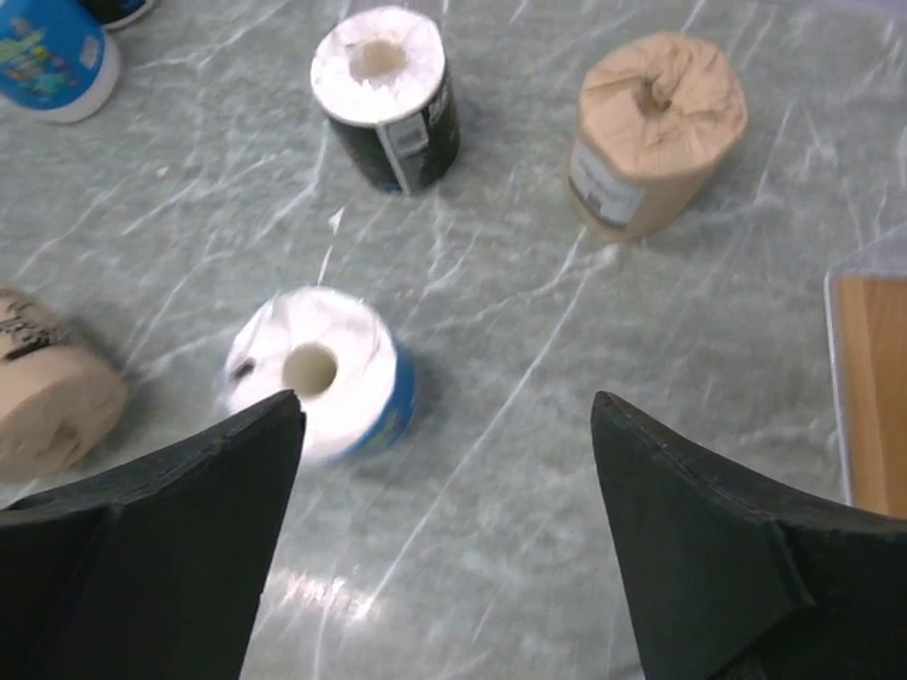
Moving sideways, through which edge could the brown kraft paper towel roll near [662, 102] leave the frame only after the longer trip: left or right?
left
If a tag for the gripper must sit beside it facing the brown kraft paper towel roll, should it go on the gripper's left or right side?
right
